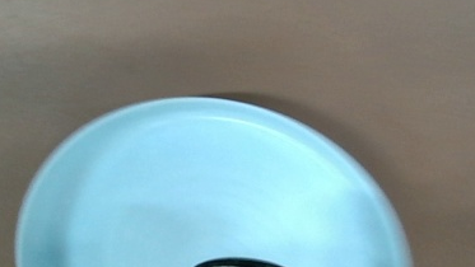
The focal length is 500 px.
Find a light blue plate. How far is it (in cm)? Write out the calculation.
Pixel: (167, 186)
Opposite edges: (17, 251), (406, 247)
Span in the image = sqrt((406 - 17)**2 + (251 - 247)**2) = 389 px
Real span ~ 18.2 cm
Depth = focal length * real span / span in the image = 500 * 18.2 / 389 = 23.4 cm
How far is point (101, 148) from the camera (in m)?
0.221
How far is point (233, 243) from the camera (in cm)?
23.9
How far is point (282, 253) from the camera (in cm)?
23.9
